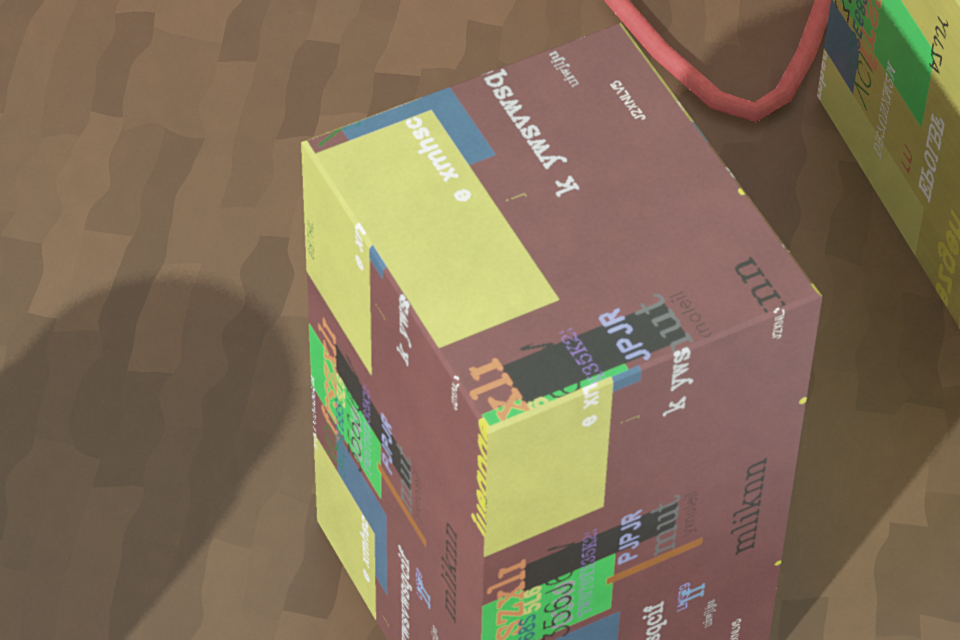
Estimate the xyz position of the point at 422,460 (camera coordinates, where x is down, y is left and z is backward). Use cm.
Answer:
(2.7, 1.1, -63.8)

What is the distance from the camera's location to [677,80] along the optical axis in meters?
0.82

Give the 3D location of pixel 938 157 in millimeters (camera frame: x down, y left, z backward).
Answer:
(-37, -105, -754)

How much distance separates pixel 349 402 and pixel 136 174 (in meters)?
0.15

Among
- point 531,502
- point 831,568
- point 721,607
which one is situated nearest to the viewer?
point 531,502

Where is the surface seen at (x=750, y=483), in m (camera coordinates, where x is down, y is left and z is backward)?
(0.032, -0.053, -0.652)

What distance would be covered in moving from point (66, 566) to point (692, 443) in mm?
167

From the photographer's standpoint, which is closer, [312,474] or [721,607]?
[721,607]

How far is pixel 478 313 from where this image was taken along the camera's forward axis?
608mm

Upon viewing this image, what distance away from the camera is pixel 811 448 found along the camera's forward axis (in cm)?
75.1

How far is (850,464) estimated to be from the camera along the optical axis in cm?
74.8

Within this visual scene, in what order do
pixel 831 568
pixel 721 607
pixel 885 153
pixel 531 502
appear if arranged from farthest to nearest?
pixel 885 153 → pixel 831 568 → pixel 721 607 → pixel 531 502

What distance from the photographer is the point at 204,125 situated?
31.80 inches

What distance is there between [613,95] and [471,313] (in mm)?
61

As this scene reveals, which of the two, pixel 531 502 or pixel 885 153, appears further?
pixel 885 153

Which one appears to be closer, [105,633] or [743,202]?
[743,202]

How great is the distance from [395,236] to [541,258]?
0.03 m

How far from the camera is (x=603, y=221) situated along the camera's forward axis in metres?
0.62

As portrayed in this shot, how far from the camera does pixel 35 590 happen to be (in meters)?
0.72

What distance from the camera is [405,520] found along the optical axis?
666mm

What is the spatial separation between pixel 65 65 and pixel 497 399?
25.9 cm

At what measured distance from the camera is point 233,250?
2.571ft
